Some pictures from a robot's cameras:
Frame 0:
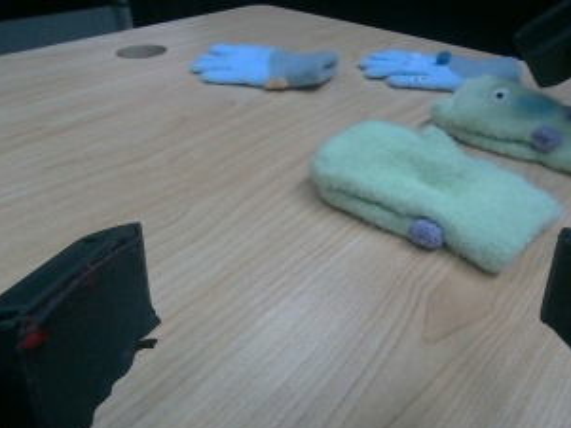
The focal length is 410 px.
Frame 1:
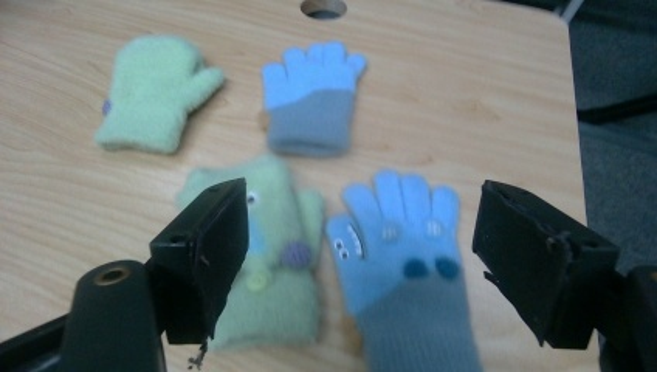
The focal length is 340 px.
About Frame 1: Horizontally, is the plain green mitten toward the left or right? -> Left
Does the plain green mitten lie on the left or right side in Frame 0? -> Right
